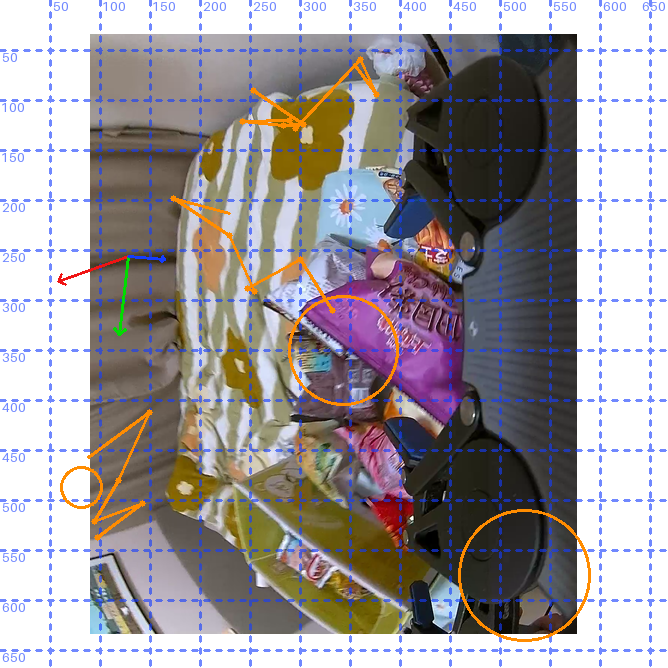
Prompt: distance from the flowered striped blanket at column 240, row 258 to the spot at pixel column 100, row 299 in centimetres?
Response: 74

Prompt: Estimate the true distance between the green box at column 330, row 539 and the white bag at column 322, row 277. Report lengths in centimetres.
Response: 29

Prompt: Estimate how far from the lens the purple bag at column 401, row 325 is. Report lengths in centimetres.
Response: 17

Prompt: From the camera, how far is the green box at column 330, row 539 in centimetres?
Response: 26

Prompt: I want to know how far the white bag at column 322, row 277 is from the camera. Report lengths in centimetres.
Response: 24

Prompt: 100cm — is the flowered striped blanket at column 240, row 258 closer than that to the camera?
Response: yes

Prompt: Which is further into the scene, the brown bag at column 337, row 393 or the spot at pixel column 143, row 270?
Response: spot at pixel column 143, row 270

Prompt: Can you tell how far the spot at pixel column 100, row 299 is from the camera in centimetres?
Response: 92

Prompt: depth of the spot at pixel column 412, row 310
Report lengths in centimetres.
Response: 17

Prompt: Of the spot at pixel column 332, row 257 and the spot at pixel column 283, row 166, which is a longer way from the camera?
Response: spot at pixel column 283, row 166

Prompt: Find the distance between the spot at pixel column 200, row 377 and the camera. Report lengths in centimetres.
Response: 103

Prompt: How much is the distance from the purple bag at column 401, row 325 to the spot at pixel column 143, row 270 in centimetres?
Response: 127

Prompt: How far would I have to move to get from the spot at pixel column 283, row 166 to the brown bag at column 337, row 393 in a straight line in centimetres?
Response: 57

